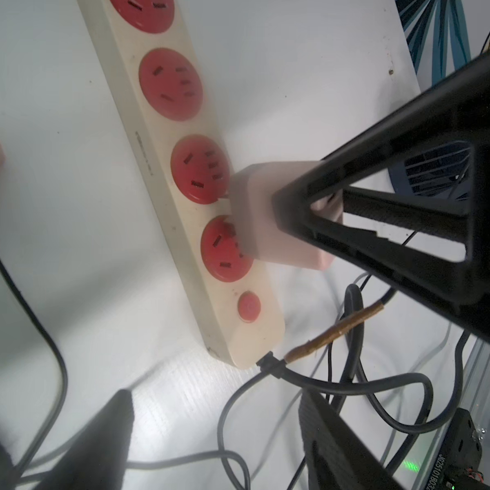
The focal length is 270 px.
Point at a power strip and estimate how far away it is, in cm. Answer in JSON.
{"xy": [138, 33], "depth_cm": 14.3}
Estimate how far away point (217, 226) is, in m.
0.157
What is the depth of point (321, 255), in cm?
11.5
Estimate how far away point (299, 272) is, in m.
0.229
